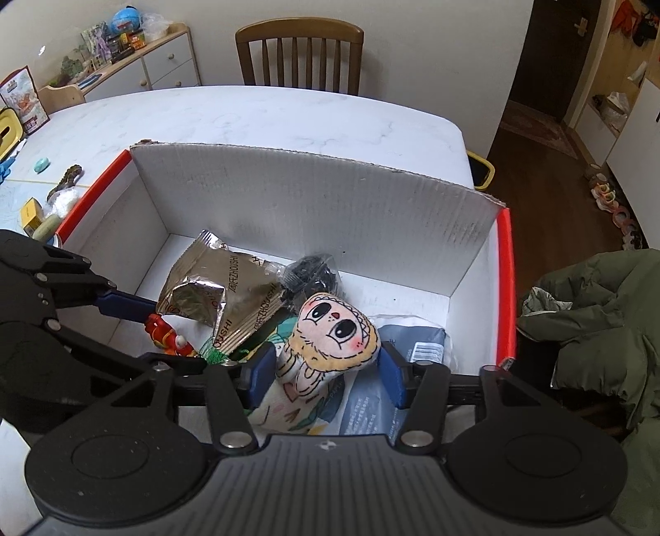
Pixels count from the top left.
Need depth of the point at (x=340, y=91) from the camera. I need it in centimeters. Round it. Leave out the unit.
97
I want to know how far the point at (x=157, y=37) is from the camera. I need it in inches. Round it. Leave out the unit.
32
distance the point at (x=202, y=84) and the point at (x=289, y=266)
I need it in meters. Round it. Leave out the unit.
1.34
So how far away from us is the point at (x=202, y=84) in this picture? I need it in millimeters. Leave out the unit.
1124
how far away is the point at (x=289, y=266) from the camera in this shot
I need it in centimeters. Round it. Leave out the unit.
25
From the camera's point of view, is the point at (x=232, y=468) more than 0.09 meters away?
no
